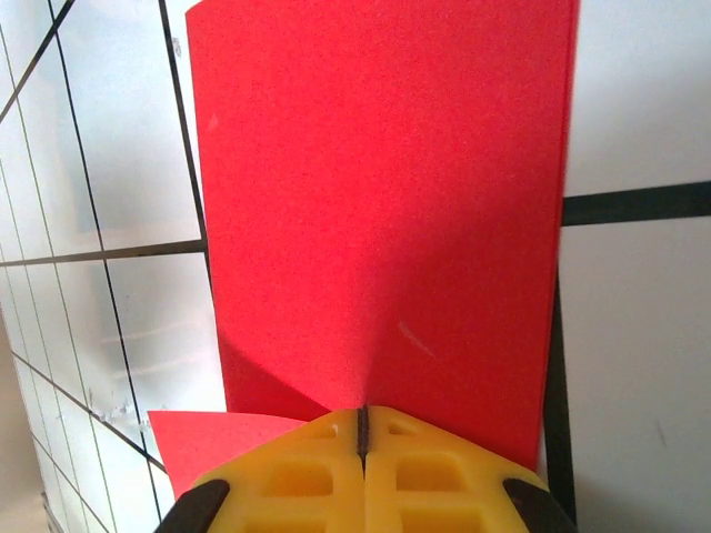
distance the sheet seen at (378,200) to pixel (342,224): 1.1 centimeters
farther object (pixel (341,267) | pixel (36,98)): Pixel (36,98)
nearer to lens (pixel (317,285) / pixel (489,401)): Pixel (489,401)
